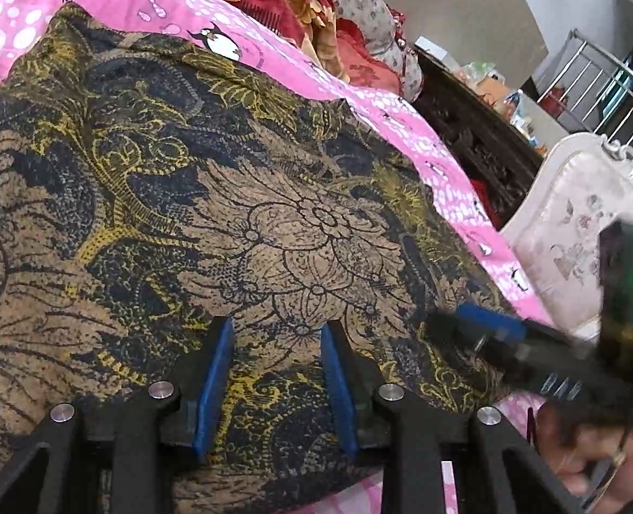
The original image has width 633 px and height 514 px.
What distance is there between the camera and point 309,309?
14.6cm

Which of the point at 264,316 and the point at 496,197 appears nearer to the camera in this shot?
the point at 264,316

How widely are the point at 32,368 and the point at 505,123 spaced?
1.42m

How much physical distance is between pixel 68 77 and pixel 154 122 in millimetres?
59

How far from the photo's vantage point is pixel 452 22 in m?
1.28

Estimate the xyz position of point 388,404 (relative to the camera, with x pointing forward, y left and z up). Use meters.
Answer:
(0.076, -0.019, -0.037)

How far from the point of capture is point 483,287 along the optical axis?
1.020 ft

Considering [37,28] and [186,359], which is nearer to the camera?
[186,359]

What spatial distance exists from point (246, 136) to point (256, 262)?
3.75 inches

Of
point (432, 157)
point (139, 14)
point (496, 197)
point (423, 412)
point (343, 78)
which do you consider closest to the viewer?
point (423, 412)

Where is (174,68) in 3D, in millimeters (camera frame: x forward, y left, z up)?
(183, 93, 128)

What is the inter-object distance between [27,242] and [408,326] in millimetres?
186

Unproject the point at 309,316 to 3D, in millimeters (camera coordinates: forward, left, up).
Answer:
(144, 3, -26)

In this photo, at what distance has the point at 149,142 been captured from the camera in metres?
0.14

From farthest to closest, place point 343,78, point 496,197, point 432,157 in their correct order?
point 496,197 > point 343,78 > point 432,157

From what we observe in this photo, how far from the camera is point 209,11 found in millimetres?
254

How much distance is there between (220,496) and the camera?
76mm

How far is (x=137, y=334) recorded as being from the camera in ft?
0.31

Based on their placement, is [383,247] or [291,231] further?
[383,247]

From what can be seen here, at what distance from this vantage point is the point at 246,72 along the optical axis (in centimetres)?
22.1

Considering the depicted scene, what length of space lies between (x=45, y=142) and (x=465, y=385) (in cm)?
23.9

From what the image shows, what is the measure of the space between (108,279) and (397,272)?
16.7cm

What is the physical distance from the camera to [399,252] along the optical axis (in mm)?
230
